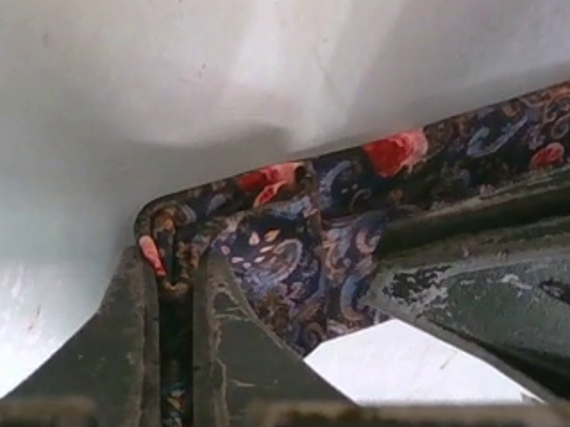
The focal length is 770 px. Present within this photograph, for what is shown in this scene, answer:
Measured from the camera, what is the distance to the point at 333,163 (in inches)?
6.78

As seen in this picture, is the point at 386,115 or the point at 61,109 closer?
the point at 61,109

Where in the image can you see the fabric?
(327, 231)

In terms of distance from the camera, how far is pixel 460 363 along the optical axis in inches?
9.51

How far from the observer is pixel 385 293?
6.57 inches

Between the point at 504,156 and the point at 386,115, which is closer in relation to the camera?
the point at 386,115

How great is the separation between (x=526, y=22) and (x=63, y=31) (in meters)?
0.118

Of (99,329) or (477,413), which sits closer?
(477,413)

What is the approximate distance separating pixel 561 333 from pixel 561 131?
0.246ft

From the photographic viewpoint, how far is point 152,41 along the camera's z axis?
14.0cm

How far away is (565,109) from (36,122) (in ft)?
0.453

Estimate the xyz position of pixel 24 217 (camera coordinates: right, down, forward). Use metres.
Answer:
(-0.049, 0.001, 0.141)

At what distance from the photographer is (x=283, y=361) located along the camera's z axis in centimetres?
9.2

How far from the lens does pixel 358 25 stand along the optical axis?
0.165 m

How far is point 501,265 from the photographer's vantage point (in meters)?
0.148

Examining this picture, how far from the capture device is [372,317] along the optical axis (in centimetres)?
18.3

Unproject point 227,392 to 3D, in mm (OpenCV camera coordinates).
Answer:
(-6, 19, 81)

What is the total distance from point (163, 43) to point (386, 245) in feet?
0.216
